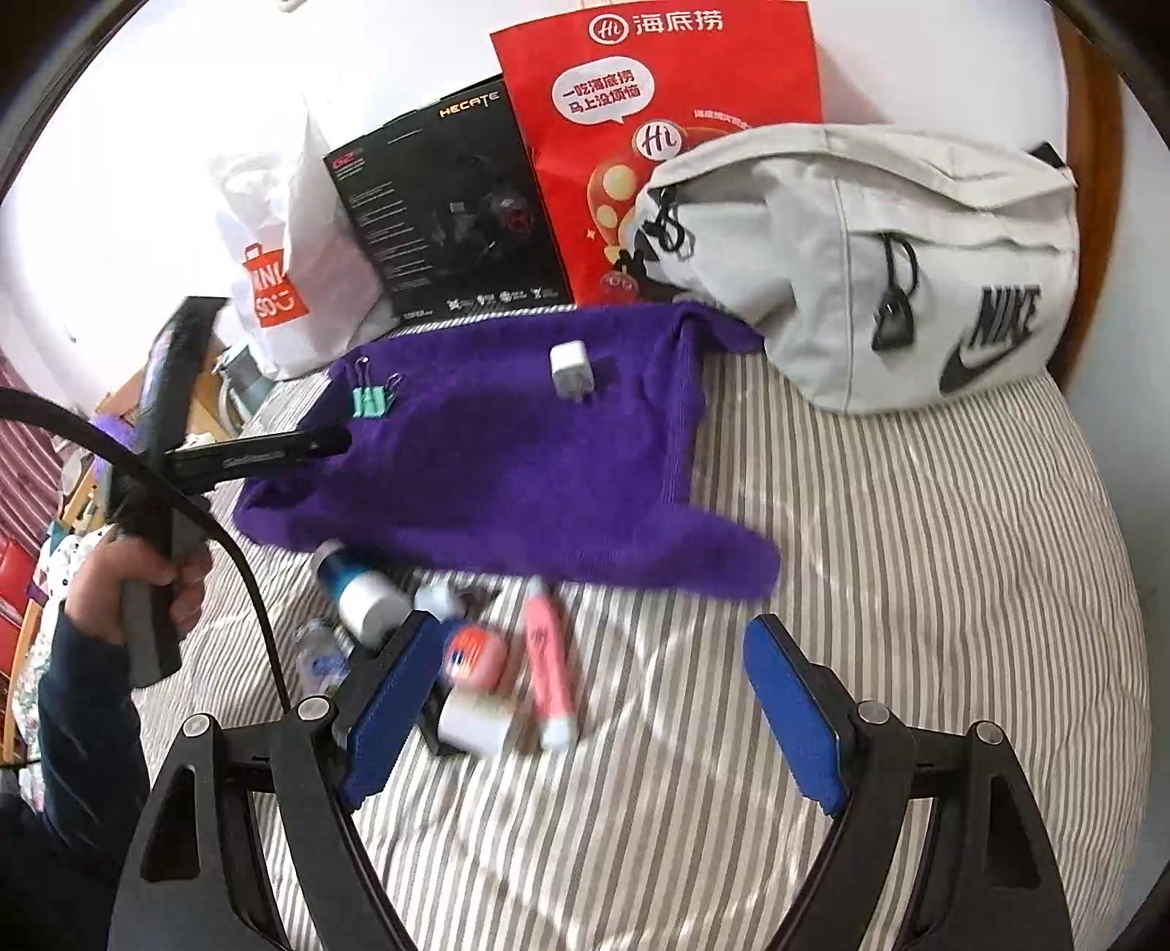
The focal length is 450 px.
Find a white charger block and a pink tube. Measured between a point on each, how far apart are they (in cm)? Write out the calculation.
White charger block: pixel (567, 358), depth: about 30.1 cm
Pink tube: pixel (542, 625), depth: about 21.1 cm
Offset across the image: about 15.8 cm
Depth offset = 30.1 - 21.1 = 9.0 cm
Distance = sqrt(offset across the image^2 + depth offset^2) = sqrt(15.8^2 + 9.0^2) = 18.2 cm
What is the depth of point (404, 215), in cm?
34.4
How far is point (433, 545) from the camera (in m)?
0.224
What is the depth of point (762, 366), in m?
0.301
